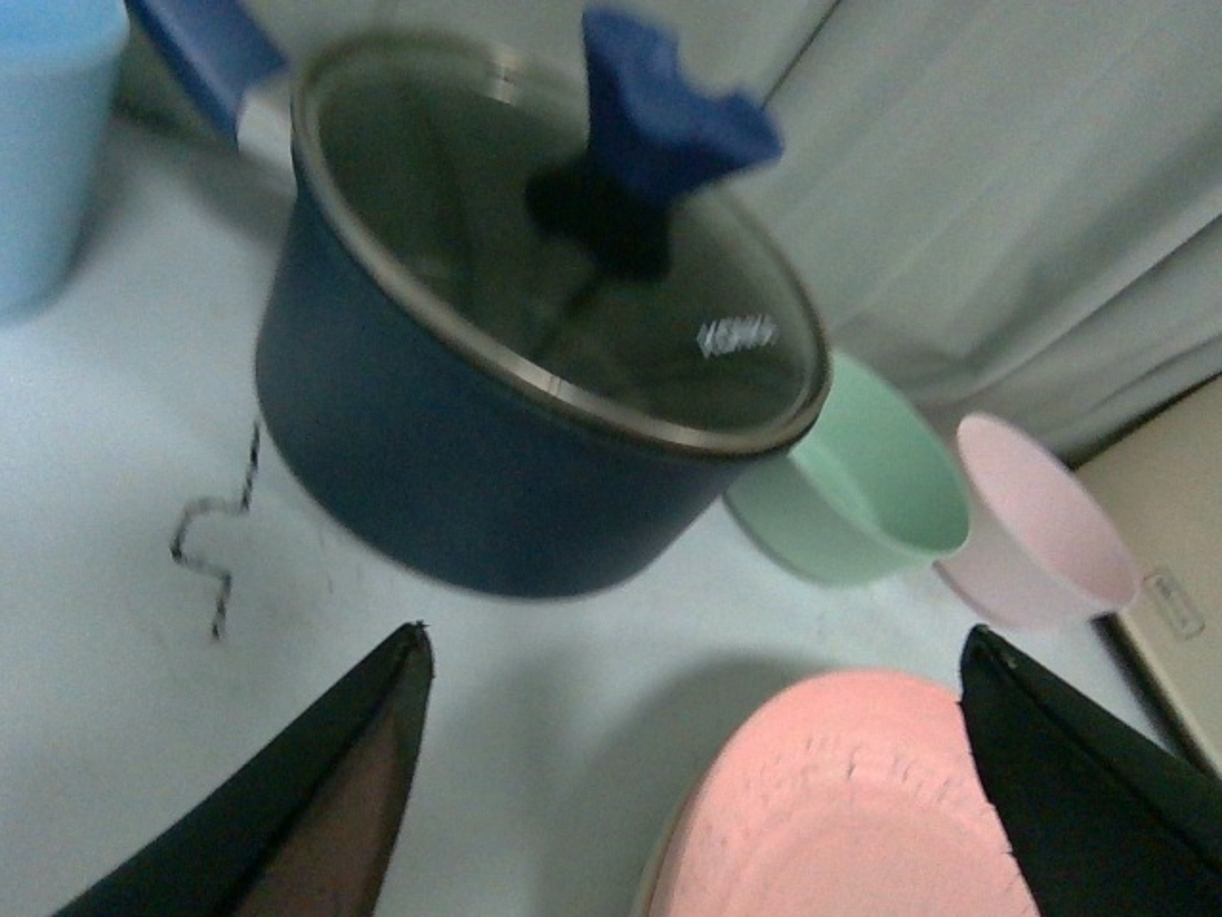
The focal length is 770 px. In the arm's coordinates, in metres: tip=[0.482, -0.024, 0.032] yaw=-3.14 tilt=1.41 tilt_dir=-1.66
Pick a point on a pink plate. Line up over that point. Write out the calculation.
Pink plate: at (842, 807)
Spot straight below the gripper: (388, 909)
Offset right in the image ~ 0.128 m
Offset up in the image ~ 0.046 m
Image right, in the arm's axes = (cos(yaw), sin(yaw)) = (cos(-3.14), sin(-3.14)) = (-1.000, -0.002)
Image up, in the arm's axes = (-sin(yaw), cos(yaw)) = (0.002, -1.000)
Move = offset right * image right + offset up * image up = 0.128 * (-1.000, -0.002) + 0.046 * (0.002, -1.000) = (-0.128, -0.046) m
Target = tip + move = (0.482, -0.024) + (-0.128, -0.046) = (0.354, -0.070) m
Length of the move = sqrt((-0.128)**2 + (-0.046)**2) = 0.136 m
Lined up already (within 0.02 m)? 0.136 >= 0.02, so no
